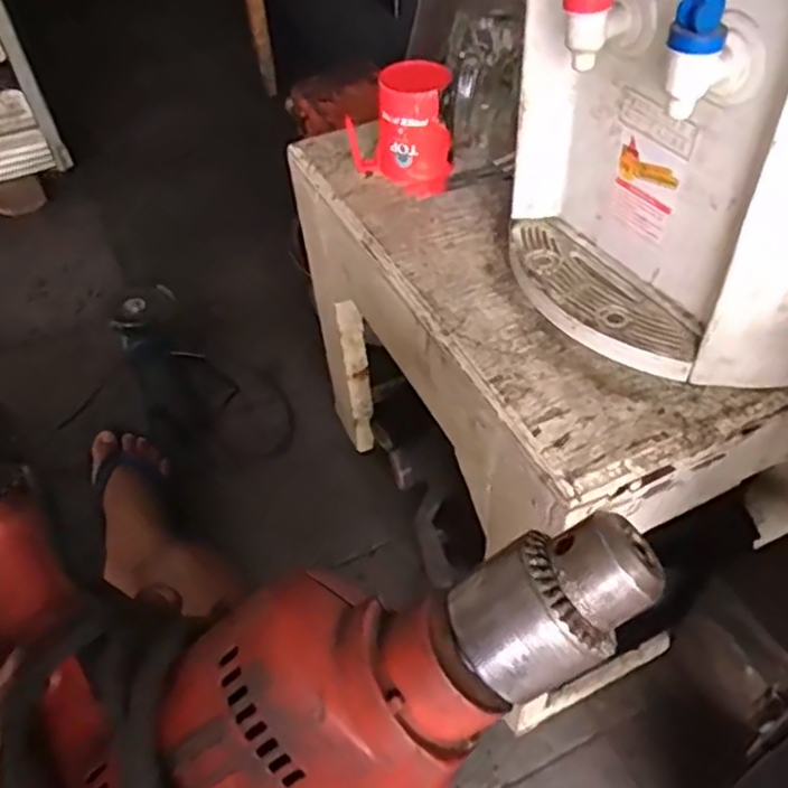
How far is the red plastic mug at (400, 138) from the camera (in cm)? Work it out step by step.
Endpoints: (417, 59), (417, 198)
Actual size ≈ 12.4 cm
Apparent size = 198 − 59 = 139 px
Focal length ≈ 720 px
Distance = focal length × actual size ÷ apparent size = 720 × 12.4 ÷ 139 = 64.2 cm
